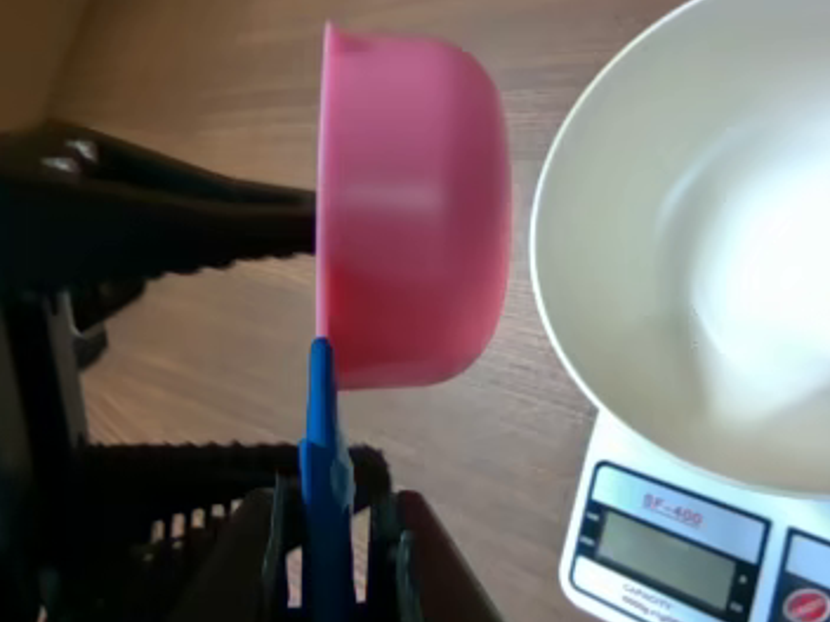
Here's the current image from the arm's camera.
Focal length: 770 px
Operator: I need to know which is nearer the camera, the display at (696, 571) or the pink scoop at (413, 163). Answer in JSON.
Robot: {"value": "pink scoop"}
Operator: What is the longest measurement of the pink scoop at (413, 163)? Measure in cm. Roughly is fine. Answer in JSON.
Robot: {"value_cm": 6}
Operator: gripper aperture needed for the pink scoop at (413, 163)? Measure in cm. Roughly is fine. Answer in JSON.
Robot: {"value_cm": 3}
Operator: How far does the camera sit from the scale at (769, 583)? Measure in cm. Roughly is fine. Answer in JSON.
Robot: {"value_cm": 27}
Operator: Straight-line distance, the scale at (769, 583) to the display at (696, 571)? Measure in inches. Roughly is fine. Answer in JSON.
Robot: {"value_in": 1}
